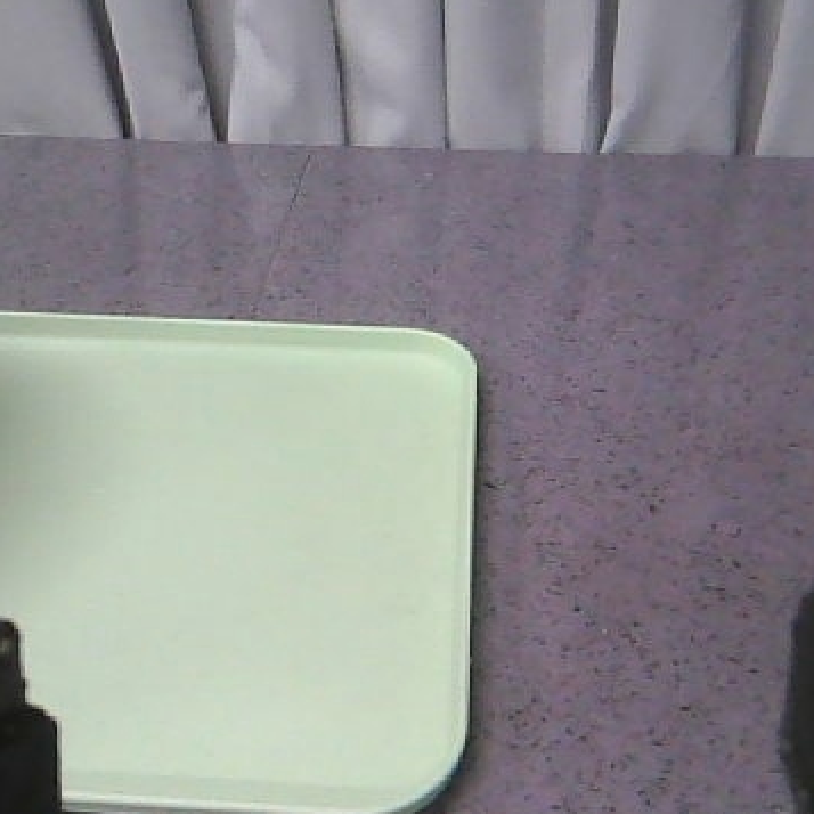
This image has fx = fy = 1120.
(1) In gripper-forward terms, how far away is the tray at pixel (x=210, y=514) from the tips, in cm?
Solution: 29.4
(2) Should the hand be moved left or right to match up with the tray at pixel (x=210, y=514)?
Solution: left
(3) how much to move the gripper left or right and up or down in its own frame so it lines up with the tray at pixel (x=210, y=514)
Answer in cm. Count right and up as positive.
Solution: -7.5, -13.1
